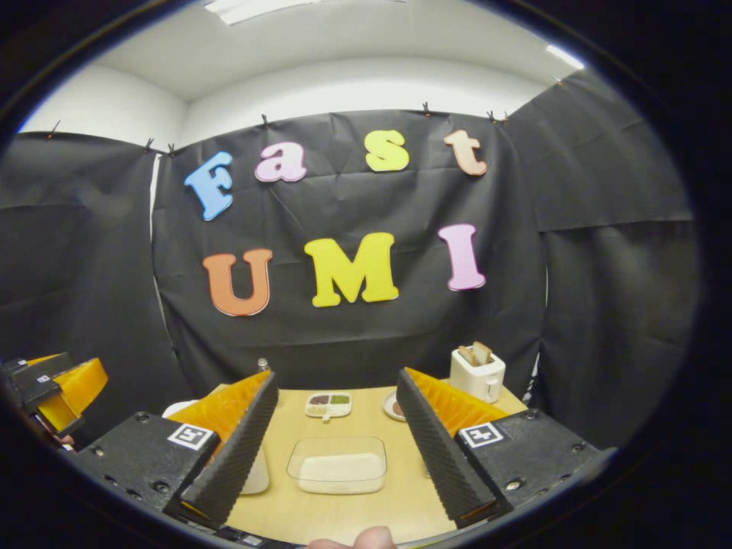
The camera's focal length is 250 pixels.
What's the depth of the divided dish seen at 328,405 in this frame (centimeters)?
73.7 centimeters
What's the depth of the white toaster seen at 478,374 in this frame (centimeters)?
62.0 centimeters
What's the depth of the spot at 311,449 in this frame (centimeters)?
49.8 centimeters
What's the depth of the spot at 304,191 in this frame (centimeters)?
98.4 centimeters
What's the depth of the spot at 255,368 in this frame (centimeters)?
94.4 centimeters
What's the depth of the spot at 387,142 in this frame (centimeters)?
101.5 centimeters
